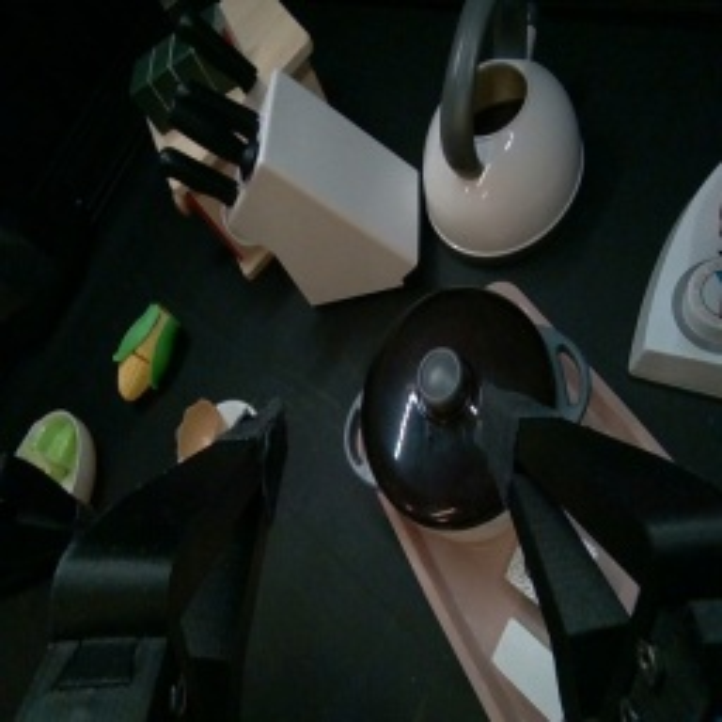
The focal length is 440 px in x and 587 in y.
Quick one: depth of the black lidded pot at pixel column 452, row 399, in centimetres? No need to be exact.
23
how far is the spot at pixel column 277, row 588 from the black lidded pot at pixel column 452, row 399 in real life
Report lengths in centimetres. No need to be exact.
21
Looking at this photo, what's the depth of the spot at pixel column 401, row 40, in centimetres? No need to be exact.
52
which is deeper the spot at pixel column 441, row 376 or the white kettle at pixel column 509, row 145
white kettle at pixel column 509, row 145
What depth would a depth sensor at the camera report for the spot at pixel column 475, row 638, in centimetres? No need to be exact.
28
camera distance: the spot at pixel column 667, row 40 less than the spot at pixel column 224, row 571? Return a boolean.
false
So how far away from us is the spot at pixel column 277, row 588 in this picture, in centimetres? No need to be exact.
36
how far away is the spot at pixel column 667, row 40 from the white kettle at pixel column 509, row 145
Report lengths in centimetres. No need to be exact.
19
